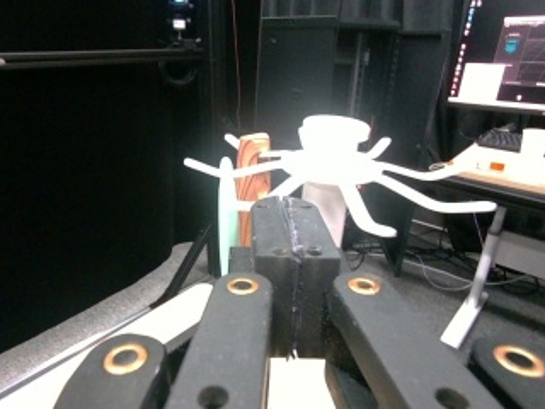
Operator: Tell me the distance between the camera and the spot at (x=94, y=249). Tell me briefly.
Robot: The camera is 1.39 m from the spot at (x=94, y=249).
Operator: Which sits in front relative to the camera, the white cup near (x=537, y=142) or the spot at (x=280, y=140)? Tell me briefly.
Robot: Looks like the white cup near (x=537, y=142).
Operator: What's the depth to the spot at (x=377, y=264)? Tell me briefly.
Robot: It's about 1.96 m away.
